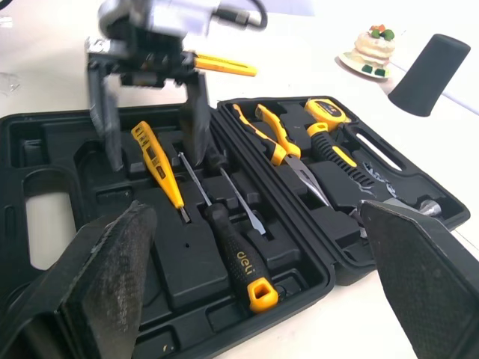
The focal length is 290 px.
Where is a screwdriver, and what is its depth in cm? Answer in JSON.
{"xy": [155, 158], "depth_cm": 24.3}
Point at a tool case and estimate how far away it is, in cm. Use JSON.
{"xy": [313, 250], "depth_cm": 20.8}
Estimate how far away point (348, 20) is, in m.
0.768
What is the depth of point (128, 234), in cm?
7.5
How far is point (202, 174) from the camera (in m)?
0.257
